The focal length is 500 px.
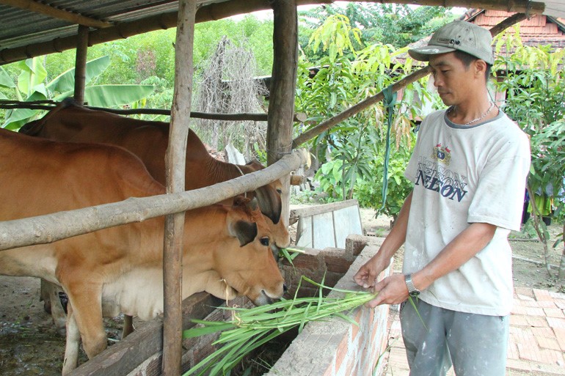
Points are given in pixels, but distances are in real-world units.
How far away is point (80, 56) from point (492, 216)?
4.13m

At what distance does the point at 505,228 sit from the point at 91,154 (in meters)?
2.12

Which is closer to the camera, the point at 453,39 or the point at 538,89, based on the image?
the point at 453,39

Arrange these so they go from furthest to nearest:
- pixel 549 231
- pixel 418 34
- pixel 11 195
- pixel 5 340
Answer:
1. pixel 418 34
2. pixel 549 231
3. pixel 5 340
4. pixel 11 195

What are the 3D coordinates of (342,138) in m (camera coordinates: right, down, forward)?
(0.77, -0.63, 6.49)

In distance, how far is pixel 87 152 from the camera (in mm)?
2775

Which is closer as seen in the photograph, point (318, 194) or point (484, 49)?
point (484, 49)

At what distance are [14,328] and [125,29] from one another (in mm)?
2741

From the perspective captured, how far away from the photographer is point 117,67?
808 inches

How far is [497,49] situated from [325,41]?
6.71ft

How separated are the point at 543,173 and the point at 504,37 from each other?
179cm

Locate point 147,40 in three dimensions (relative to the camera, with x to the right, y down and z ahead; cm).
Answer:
(-595, -648, 2209)

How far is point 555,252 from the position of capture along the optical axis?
25.8ft

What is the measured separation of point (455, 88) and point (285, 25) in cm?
149

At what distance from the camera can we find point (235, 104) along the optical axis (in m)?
13.4

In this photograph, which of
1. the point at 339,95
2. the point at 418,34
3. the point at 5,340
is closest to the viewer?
the point at 5,340

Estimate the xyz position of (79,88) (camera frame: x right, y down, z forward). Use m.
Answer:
(-2.05, -1.01, 5.08)

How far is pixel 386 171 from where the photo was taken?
4.27 m

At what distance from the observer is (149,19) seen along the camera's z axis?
172 inches

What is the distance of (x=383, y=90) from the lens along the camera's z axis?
4.12 meters

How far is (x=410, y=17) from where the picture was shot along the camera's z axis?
79.9 feet

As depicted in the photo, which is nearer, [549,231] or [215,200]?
[215,200]

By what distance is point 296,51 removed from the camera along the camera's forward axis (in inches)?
132
